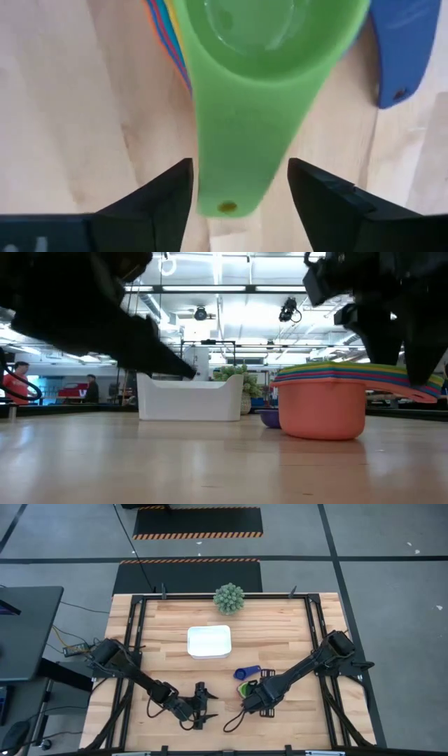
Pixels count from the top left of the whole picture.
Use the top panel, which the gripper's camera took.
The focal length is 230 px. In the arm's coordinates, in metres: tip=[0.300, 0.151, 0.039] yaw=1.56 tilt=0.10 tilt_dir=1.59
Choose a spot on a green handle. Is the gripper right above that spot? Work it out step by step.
Green handle: pixel (234, 150)
Where the gripper would land: (244, 165)
Offset right in the picture ≈ -0.007 m
Offset up in the picture ≈ 0.013 m
Picture right, in the arm's axes = (cos(yaw), sin(yaw)) = (cos(1.56), sin(1.56)) = (0.011, 1.000)
Picture up, in the arm's axes = (-sin(yaw), cos(yaw)) = (-1.000, 0.011)
Move = offset right × picture right + offset up × picture up = -0.007 × (0.011, 1.000) + 0.013 × (-1.000, 0.011) = (-0.013, -0.007) m
New position = tip + move = (0.300, 0.151) + (-0.013, -0.007) = (0.287, 0.144) m
Distance to move = √((-0.013)² + (-0.007)²) = 0.015 m
Lined up (within 0.02 m)? 0.015 < 0.02, so yes
